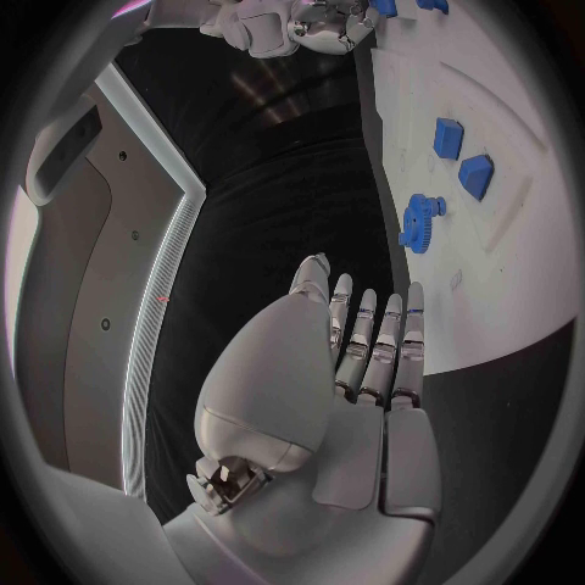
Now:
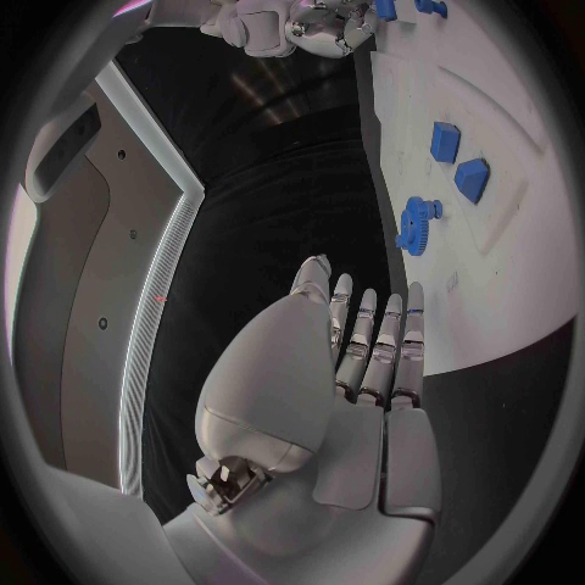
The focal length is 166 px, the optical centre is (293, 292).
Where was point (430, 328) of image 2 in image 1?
[433, 327]
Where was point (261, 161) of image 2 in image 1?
[262, 161]
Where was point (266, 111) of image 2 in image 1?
[266, 110]
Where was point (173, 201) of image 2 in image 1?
[175, 202]
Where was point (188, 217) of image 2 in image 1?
[190, 217]
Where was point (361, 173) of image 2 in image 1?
[362, 171]
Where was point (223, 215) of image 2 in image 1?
[225, 215]
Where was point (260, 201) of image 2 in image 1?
[261, 201]
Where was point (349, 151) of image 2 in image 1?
[350, 150]
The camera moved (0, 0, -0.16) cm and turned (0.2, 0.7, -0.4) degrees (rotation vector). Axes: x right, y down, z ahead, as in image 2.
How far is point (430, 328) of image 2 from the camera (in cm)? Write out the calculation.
Same point in image 1: (433, 327)
Lens distortion: too large to triangulate
Estimated depth ~ 12.0 cm
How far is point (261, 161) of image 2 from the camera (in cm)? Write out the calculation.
Same point in image 1: (262, 161)
Lens distortion: too large to triangulate
Estimated depth ~ 120.8 cm
